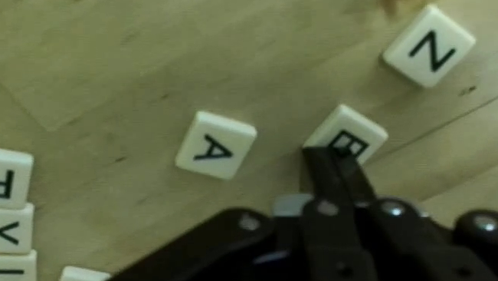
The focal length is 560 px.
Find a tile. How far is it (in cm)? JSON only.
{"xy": [424, 54], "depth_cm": 15.4}
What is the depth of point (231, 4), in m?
0.14
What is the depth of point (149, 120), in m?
0.16
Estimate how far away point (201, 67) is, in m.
0.15
